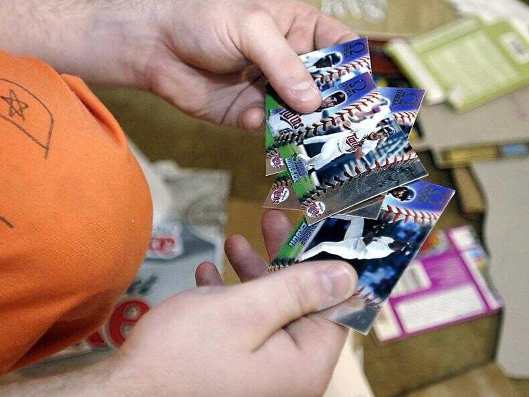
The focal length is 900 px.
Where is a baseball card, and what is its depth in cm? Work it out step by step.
Location: (369, 247)
Edges: (268, 271), (453, 191)
Size in the image = √((453 - 268)² + (271 - 191)²) = 202 px
Actual size ≈ 10.3 cm
Depth = focal length · actual size / size in the image = 900 · 10.3 / 202 = 45.9 cm
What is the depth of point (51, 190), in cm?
43.5
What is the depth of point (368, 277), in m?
0.446
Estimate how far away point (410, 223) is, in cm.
45.9
